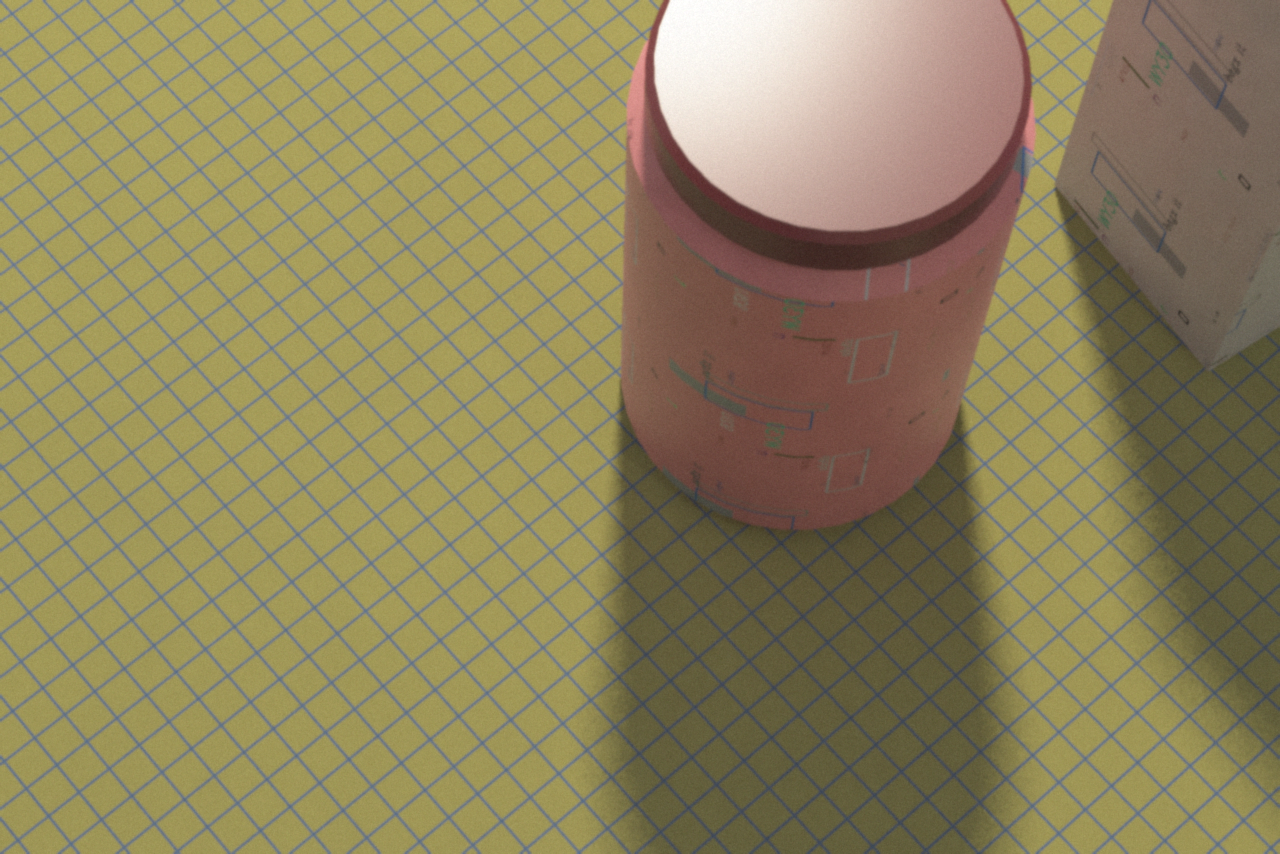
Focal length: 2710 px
> Is the jar at [815, 242] more than 230 mm from where the picture was taken? Answer in JSON.
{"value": true}
> Is the surface at [667, 286] more than 900 mm from where the picture was taken? Answer in JSON.
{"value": false}
> Is the surface at [813, 366] more than 1000 mm from where the picture was taken? Answer in JSON.
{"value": false}
> Is the surface at [873, 185] more than 240 mm from where the picture was taken? Answer in JSON.
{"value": true}
> Is the surface at [631, 303] more than 260 mm from where the picture was taken? Answer in JSON.
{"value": true}
> Is the surface at [744, 38] more than 400 mm from where the picture was taken? Answer in JSON.
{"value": true}
> What is the distance between the surface at [744, 38] and the jar at [815, 242], measured point to point? Report lengths in millimetres. Answer in JSON.
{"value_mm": 47}
